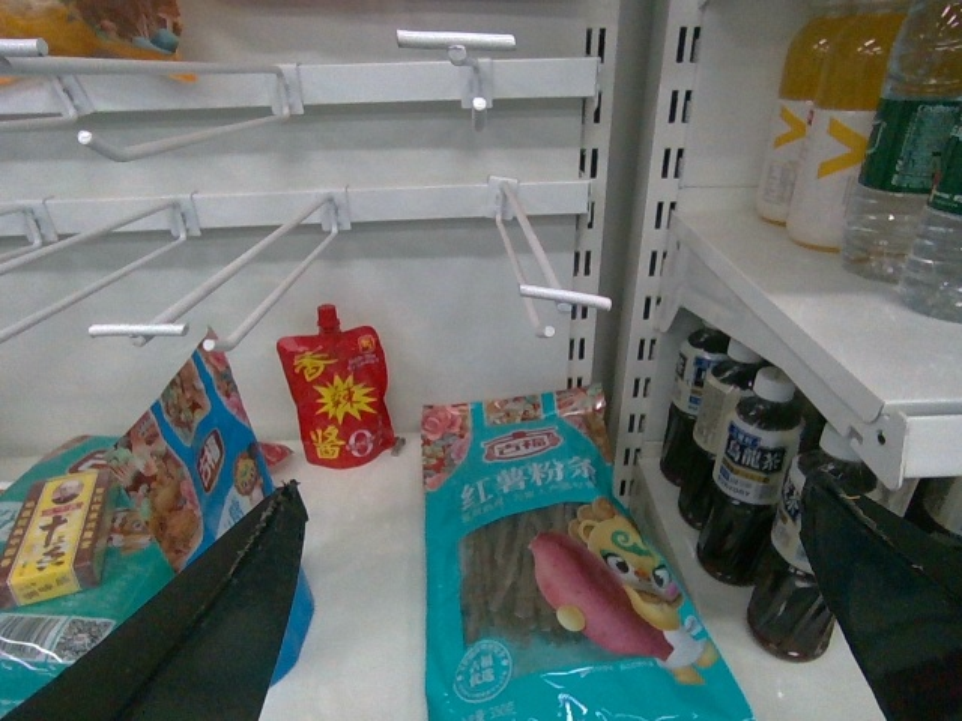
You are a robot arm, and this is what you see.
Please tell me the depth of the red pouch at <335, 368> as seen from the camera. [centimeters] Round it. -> 59 cm
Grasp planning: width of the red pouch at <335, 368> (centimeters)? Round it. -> 9 cm
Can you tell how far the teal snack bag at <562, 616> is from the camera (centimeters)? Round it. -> 42 cm
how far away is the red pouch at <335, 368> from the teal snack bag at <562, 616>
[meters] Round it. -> 0.32 m
